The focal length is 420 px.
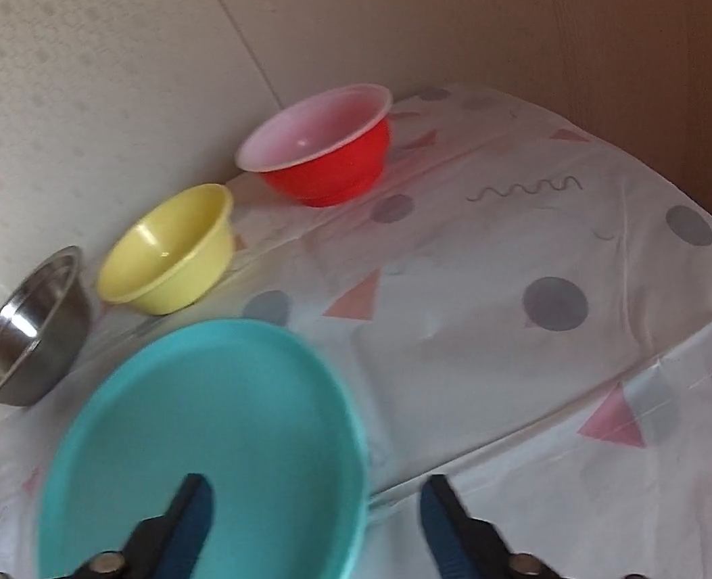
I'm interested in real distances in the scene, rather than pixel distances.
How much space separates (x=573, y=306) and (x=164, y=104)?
1.293 feet

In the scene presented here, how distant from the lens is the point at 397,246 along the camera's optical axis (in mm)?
232

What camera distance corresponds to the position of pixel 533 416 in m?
0.145

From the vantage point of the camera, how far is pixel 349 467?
14.8 centimetres

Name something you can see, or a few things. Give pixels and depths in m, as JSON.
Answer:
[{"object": "teal plate", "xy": [203, 439], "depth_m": 0.184}]

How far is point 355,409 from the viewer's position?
171 mm

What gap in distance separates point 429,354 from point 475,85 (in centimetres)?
31.9

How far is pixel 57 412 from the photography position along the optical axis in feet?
0.799

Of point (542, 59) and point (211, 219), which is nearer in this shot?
point (211, 219)

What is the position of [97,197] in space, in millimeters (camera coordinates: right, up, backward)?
(-273, 113, -382)

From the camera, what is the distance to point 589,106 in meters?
0.513

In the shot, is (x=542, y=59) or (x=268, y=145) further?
(x=542, y=59)

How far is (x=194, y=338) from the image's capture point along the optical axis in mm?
229

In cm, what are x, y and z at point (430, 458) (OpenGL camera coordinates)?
(2.9, -6.3, -14.6)

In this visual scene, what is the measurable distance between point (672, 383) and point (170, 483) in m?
0.233

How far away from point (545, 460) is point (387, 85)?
1.362ft

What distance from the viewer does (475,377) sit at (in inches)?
6.48

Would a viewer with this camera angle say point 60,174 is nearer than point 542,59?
Yes
